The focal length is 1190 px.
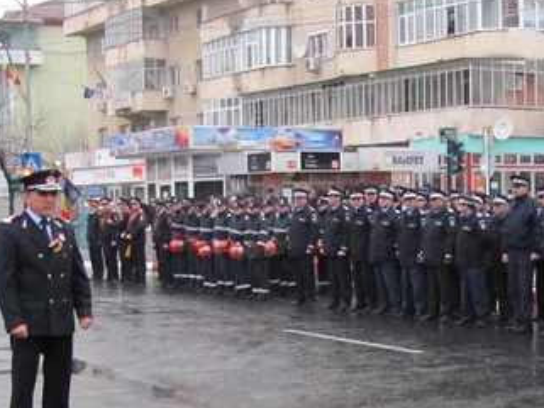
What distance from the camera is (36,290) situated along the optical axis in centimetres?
898

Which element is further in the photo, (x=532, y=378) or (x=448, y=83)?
(x=448, y=83)

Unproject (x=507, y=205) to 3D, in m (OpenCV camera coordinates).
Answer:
(3.34, 0.02, 16.85)

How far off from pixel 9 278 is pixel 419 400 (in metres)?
4.10

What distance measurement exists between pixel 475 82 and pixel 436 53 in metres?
2.44

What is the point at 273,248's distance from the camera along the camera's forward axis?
2211cm

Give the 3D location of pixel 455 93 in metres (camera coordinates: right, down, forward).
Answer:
(7.67, -4.60, 50.19)

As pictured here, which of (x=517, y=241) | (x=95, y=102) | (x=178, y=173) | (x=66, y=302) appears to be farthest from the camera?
(x=95, y=102)

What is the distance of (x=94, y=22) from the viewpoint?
260 feet

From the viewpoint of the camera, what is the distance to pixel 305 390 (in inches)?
460

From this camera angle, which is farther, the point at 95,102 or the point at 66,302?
the point at 95,102

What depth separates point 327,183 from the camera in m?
46.4

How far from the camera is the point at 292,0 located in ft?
198

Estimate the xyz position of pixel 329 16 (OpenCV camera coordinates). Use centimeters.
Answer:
(274, -884, 5713)

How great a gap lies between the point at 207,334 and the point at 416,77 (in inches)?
1448

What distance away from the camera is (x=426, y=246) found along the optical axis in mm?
17932

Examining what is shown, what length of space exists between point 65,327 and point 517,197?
355 inches

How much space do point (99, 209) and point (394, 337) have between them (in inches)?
604

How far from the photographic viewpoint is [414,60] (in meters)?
52.0

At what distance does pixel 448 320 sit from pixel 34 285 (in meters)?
10.0

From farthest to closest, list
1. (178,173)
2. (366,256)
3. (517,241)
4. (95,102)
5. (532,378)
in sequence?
1. (95,102)
2. (178,173)
3. (366,256)
4. (517,241)
5. (532,378)

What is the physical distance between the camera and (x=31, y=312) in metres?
8.92

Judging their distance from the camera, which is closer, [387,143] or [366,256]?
[366,256]
